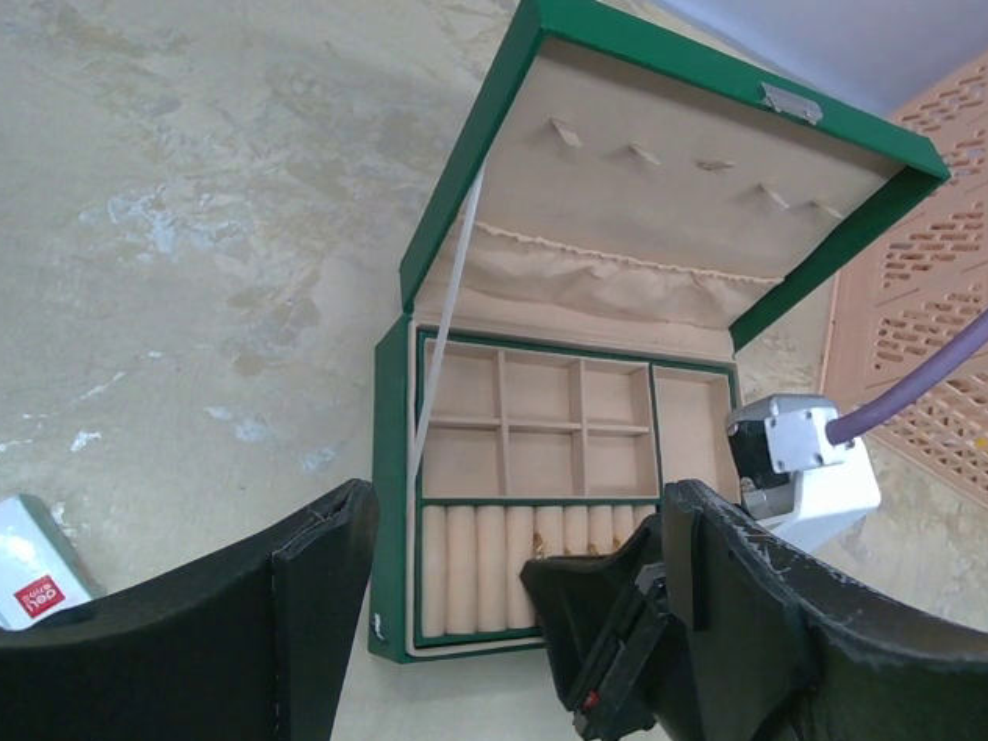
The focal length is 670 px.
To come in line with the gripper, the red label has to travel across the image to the right.
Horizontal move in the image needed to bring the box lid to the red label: left.
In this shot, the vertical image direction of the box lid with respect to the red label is up.
